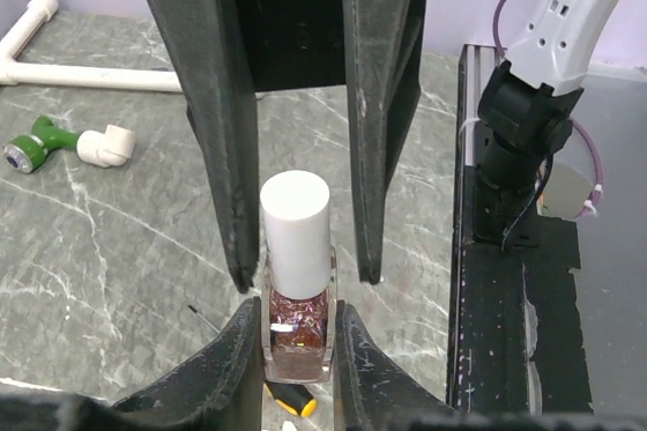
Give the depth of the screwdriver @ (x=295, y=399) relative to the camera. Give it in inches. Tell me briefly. From the lens, the screwdriver @ (x=295, y=399) is about 16.2 inches away.
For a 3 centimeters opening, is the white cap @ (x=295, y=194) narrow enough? Yes.
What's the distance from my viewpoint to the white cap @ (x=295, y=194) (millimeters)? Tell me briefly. Measured from the camera, the white cap @ (x=295, y=194) is 109 millimeters away.
